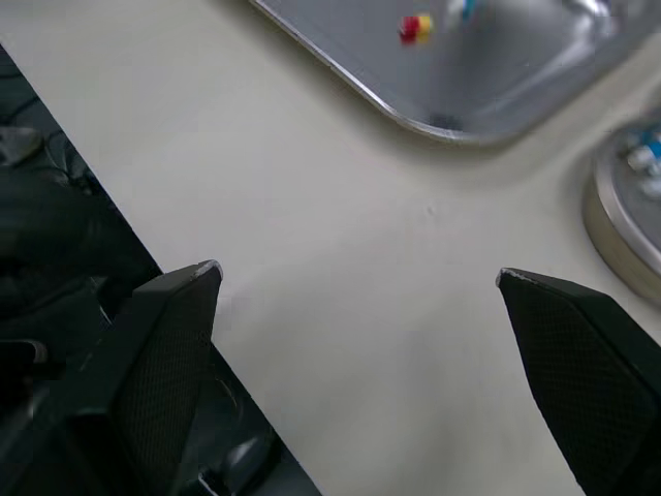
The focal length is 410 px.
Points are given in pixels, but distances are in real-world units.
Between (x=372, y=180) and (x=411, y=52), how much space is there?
3.67 inches

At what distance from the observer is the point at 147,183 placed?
0.173 metres

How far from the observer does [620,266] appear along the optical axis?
0.155 metres

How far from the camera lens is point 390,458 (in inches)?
5.00

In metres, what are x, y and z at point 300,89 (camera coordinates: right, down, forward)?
(-0.014, -0.081, 0.203)

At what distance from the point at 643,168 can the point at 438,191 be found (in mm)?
95

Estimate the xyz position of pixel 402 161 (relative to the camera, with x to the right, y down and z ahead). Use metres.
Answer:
(0.034, -0.041, 0.184)

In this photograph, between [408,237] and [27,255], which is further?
[27,255]

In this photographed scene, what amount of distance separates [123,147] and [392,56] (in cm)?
14.6

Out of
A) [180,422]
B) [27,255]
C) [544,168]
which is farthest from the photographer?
[27,255]

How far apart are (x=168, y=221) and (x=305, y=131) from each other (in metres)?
0.075

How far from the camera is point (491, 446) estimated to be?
12.4 cm

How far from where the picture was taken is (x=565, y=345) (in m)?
0.075

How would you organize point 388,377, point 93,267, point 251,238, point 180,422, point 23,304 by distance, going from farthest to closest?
1. point 23,304
2. point 93,267
3. point 251,238
4. point 388,377
5. point 180,422

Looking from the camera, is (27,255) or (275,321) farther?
(27,255)

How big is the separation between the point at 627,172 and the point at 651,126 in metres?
0.021

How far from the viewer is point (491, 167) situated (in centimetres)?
18.3

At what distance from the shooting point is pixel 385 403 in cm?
13.4

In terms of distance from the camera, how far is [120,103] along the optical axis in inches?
7.70

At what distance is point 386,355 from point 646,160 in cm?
15.0

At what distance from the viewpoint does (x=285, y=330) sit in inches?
5.72

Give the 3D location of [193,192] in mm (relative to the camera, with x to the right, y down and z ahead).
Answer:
(-58, -25, 173)
